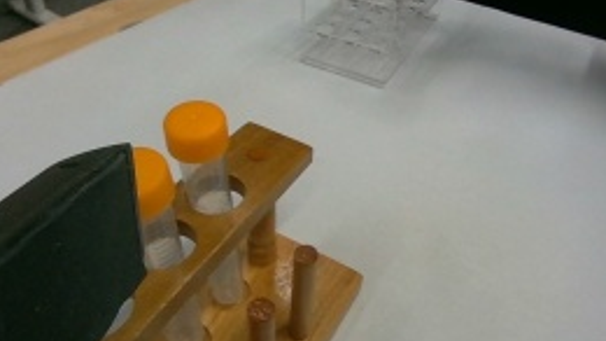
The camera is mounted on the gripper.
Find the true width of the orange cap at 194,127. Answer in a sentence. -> In reality, the orange cap at 194,127 is 2.0 cm wide.
